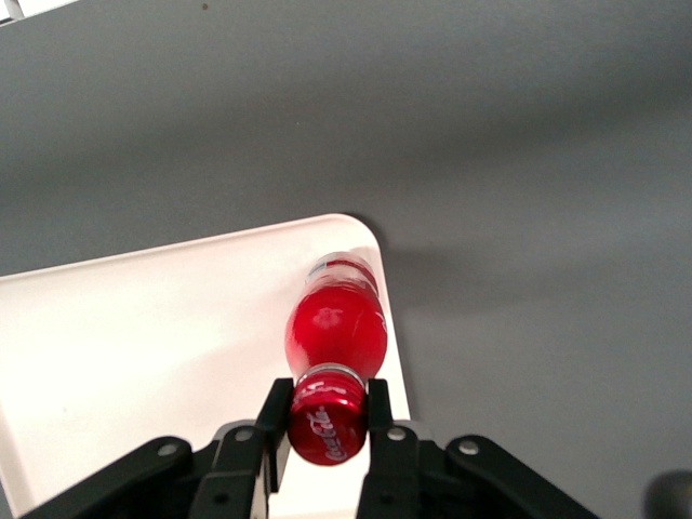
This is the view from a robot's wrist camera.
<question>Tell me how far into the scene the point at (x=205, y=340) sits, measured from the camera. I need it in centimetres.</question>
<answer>34.7 cm</answer>
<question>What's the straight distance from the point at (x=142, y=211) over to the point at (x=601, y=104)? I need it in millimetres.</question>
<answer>361 mm</answer>
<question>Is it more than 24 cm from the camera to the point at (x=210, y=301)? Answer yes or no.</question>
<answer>yes</answer>
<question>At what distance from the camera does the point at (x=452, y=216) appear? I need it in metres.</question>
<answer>0.321 m</answer>
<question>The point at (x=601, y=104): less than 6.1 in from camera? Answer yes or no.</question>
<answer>no</answer>
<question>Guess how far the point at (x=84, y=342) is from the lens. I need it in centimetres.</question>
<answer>35.3 cm</answer>
